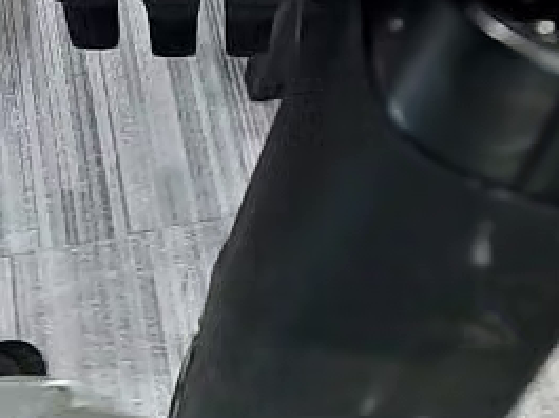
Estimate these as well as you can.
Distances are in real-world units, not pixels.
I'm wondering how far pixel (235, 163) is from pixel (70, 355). 25.4 cm
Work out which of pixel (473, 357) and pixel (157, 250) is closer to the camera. pixel (473, 357)
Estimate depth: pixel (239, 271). 7.4 cm
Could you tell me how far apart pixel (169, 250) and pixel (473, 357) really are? 61.0 cm
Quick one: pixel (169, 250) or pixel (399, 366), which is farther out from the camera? pixel (169, 250)
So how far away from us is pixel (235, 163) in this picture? 69.7 cm
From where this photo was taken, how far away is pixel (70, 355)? 61.8 cm
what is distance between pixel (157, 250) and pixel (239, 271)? 59.8 cm
